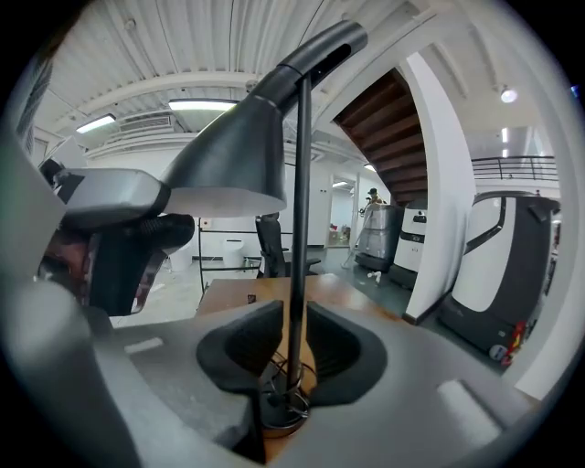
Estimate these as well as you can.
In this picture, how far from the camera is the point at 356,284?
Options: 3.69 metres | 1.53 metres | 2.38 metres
1.53 metres
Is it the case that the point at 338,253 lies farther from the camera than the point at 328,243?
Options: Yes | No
No
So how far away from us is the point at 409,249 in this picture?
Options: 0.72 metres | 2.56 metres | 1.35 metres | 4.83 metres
1.35 metres
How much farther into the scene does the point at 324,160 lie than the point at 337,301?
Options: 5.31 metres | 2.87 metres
2.87 metres
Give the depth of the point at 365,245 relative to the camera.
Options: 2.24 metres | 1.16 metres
2.24 metres
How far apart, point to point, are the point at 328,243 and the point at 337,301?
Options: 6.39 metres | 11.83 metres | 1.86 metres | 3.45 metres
3.45 metres
